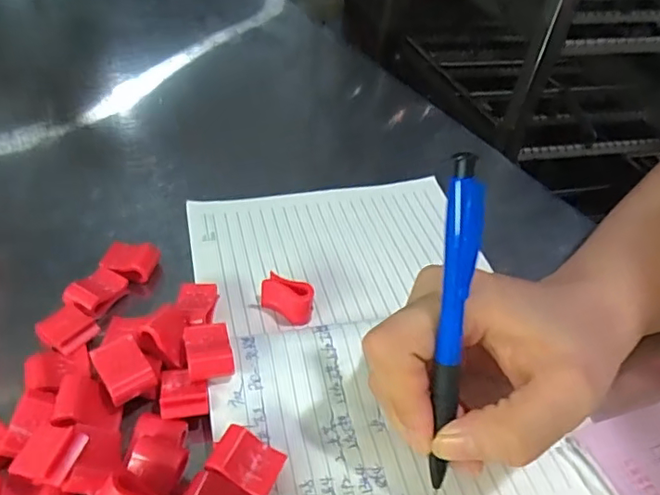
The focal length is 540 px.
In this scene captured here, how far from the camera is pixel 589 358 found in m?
0.210

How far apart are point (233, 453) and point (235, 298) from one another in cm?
9.5

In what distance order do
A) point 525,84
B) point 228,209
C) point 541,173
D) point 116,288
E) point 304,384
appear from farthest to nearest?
1. point 541,173
2. point 525,84
3. point 228,209
4. point 116,288
5. point 304,384

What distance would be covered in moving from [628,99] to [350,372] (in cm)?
72.8

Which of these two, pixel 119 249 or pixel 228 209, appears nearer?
pixel 119 249

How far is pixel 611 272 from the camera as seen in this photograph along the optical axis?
0.863 ft

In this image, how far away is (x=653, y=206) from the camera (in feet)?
1.028

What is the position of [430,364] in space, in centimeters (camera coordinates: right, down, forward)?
(3.7, 4.4, 20.5)

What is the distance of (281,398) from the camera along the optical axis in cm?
24.4

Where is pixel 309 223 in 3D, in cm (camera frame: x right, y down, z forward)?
(-1.4, -1.5, 34.7)

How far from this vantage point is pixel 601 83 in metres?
0.762

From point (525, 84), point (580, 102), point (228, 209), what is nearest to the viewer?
point (228, 209)

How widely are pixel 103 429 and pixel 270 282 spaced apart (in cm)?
10.2

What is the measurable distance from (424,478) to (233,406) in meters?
0.087

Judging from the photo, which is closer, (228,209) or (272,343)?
(272,343)

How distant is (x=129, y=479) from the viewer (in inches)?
7.63

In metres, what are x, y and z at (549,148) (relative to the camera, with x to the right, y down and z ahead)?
(0.270, -0.122, 0.687)

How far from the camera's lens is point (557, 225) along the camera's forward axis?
1.248ft

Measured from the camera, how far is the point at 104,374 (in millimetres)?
228

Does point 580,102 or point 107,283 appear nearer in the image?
point 107,283

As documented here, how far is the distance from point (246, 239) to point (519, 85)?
1.079 feet

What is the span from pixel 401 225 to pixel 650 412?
16.4 cm

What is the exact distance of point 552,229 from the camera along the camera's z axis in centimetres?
38.2
